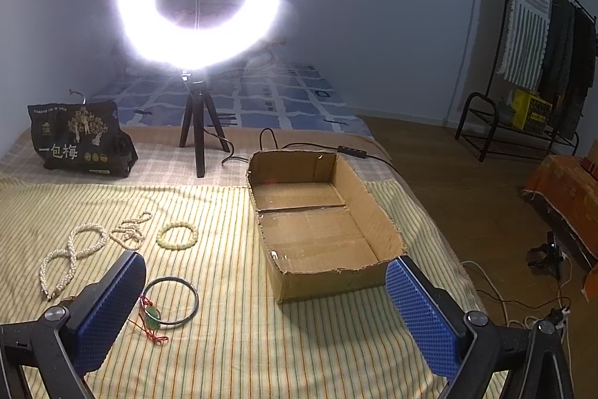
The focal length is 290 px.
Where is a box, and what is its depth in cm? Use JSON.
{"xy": [328, 239], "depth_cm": 41.4}
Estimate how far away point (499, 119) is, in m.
1.436
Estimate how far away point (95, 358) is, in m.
0.061
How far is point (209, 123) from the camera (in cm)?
80.2
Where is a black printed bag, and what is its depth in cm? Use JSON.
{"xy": [73, 137], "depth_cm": 48.3}
